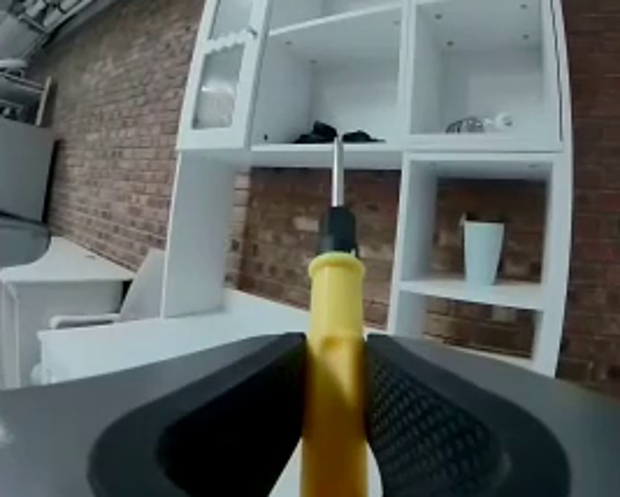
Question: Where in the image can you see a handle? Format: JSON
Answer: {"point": [333, 402]}

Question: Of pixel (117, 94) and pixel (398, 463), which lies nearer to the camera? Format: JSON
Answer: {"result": "pixel (398, 463)"}

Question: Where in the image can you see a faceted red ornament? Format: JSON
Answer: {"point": null}

